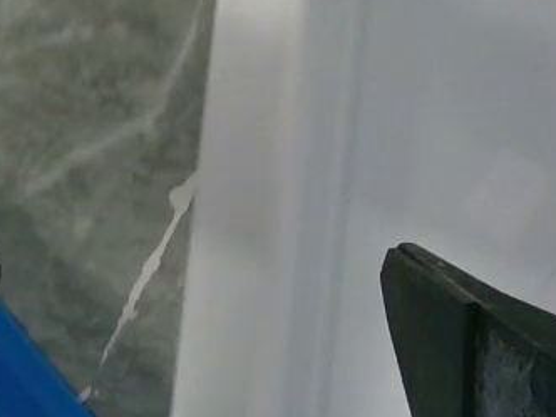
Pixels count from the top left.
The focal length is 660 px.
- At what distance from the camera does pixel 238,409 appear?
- 16.9 cm
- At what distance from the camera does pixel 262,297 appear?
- 16.8 cm
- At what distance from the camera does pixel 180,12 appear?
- 30.4 cm
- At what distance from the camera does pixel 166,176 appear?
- 30.5 cm
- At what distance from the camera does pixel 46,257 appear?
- 29.9 cm
